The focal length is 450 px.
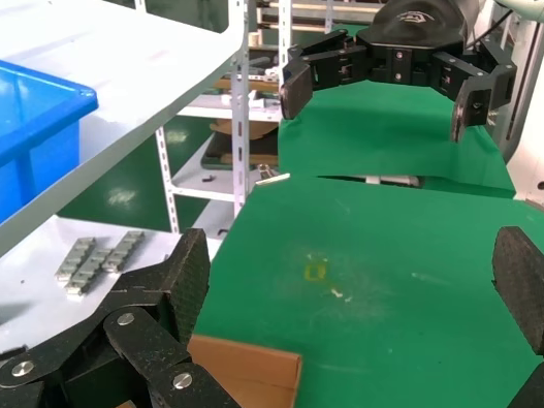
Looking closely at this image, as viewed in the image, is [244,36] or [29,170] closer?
[29,170]

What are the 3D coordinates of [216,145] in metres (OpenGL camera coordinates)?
(-0.255, 0.277, -2.167)

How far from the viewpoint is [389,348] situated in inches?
22.41

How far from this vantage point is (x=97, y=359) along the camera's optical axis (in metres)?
0.102

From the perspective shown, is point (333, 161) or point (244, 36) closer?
point (244, 36)

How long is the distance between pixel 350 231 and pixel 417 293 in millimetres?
176

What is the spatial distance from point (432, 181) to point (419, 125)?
20.3cm

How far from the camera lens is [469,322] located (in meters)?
0.601

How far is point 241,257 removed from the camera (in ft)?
2.396

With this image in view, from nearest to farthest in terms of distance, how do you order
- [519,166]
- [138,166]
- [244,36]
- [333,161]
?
1. [244,36]
2. [333,161]
3. [519,166]
4. [138,166]

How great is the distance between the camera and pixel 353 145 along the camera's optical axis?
57.12 inches

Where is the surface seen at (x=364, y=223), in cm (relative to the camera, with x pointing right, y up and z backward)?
(17.0, -3.6, -80.4)

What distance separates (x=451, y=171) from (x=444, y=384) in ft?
3.332

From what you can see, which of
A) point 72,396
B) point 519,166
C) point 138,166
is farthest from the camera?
point 138,166

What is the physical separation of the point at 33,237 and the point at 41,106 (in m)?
0.663

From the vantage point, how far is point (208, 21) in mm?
3761

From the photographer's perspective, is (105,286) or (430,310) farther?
(105,286)

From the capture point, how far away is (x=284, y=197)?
0.883 metres

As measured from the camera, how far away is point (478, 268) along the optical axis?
2.288ft

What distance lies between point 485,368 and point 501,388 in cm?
3.1

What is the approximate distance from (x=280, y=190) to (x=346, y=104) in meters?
0.608

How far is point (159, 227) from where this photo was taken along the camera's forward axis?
81.88 inches

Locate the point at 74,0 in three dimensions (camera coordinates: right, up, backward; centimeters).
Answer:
(-32.5, 33.9, -78.8)
